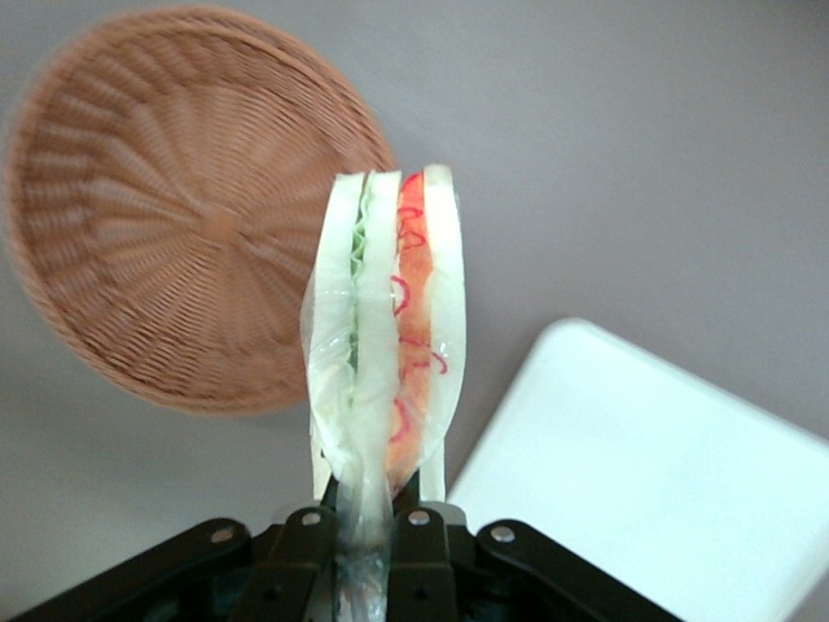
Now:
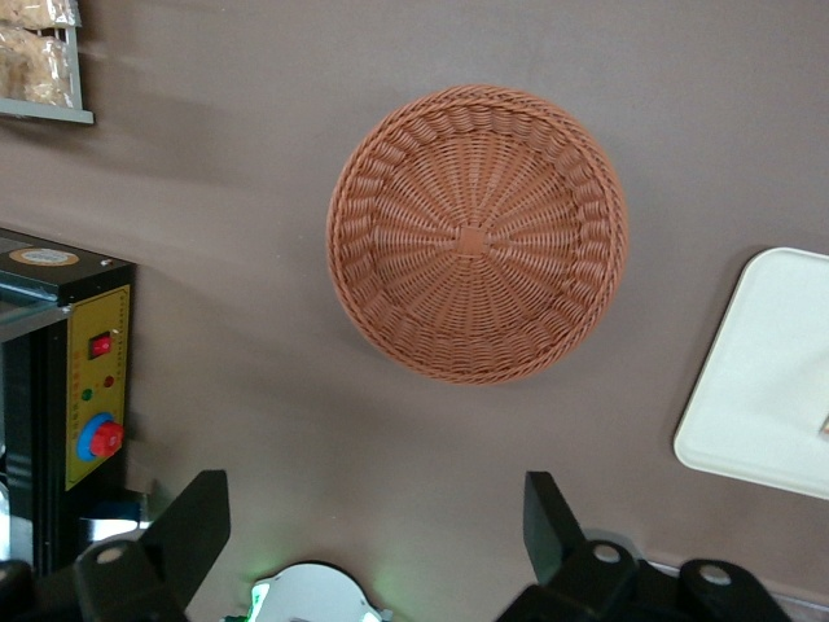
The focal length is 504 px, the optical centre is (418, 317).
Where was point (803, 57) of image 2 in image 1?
[634, 115]
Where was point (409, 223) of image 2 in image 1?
[146, 183]
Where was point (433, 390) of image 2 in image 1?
[150, 408]
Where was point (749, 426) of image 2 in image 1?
hidden
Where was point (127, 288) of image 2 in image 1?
out of view
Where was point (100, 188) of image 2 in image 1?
out of view
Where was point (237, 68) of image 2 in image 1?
out of view
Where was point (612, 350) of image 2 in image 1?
hidden
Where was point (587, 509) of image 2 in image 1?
hidden
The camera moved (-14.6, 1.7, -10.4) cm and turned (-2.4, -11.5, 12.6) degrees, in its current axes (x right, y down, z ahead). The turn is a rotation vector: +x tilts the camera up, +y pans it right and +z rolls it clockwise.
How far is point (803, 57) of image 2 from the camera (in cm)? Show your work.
In image 1: (634, 115)
Lens distortion: small
With the camera's turn undone = (634, 115) rotated by (2.4, 11.5, -12.6) degrees = (711, 6)
Shift in x = 711 - 803 = -92 px
Pixels from centre = 711 - 418 = 293 px
Depth = (focal length × move right - pixels from centre × move ahead) / shift = (504 × (-14.6) - 293 × (-10.4)) / (-92) = (-7358.4 - (-3047.2)) / (-92) = -4311.2 / (-92) = 46.9 cm
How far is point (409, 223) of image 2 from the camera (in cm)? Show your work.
In image 1: (146, 183)
Lens distortion: small
With the camera's turn undone = (146, 183) rotated by (2.4, 11.5, -12.6) degrees = (240, 220)
Shift in x = 240 - 409 = -169 px
Pixels from centre = 240 - 418 = -178 px
Depth = (focal length × move right - pixels from centre × move ahead) / shift = (504 × (-14.6) - (-178) × (-10.4)) / (-169) = (-7358.4 - 1851.2) / (-169) = -9209.6 / (-169) = 54.5 cm
